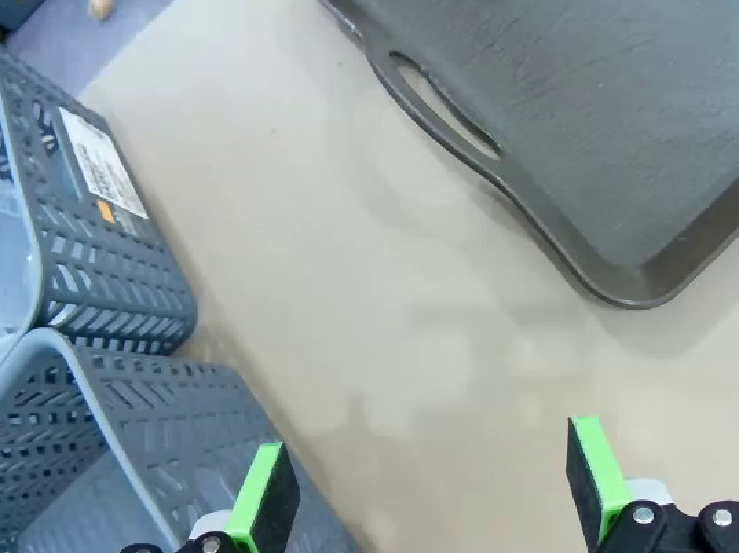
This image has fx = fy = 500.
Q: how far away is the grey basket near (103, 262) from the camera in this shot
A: Approximately 0.209 meters.
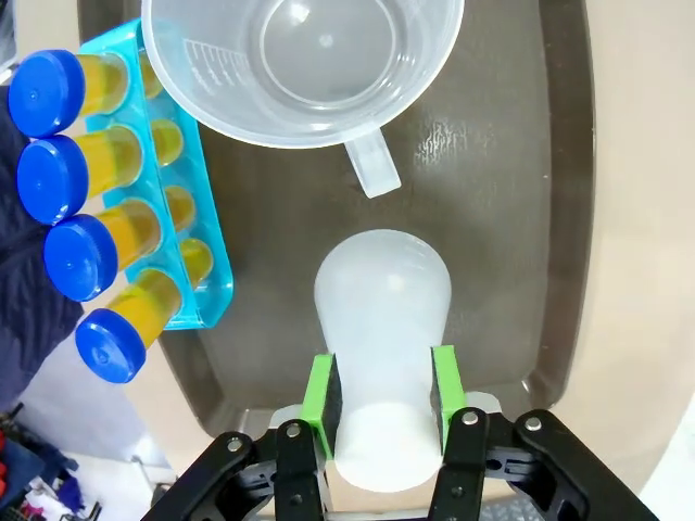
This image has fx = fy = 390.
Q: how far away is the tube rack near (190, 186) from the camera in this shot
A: Approximately 0.209 meters.
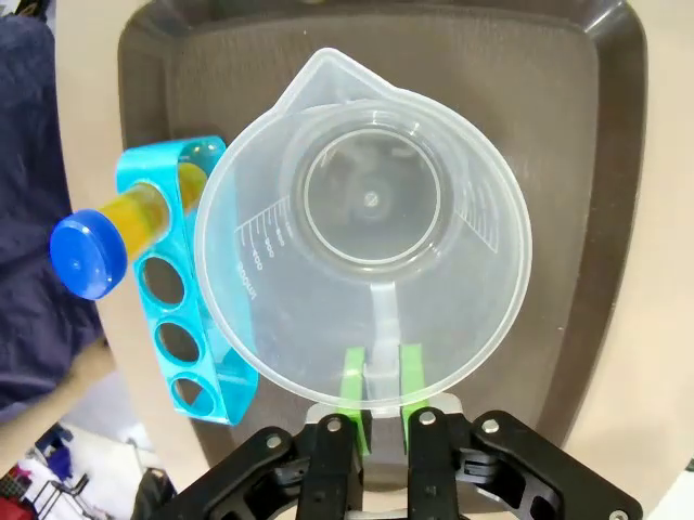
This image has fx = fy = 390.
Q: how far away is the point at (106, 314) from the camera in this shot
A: Approximately 0.283 meters.
